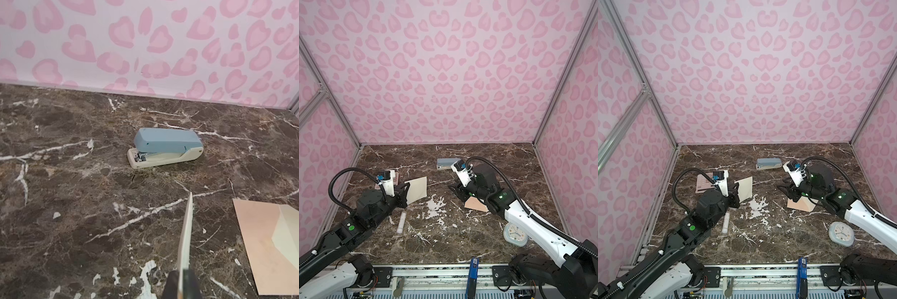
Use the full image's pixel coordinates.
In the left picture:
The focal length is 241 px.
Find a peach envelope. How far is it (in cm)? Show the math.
Pixel: (273, 251)
Opposite edges: (281, 295), (283, 204)
Apparent size = sqrt((283 - 281)**2 + (295 - 204)**2) = 91 px
Actual size ~ 17.3 cm
Depth = focal length * actual size / apparent size = 241 * 17.3 / 91 = 45.8 cm
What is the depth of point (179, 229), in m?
0.394
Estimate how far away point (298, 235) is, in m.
0.472
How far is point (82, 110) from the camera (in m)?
0.501
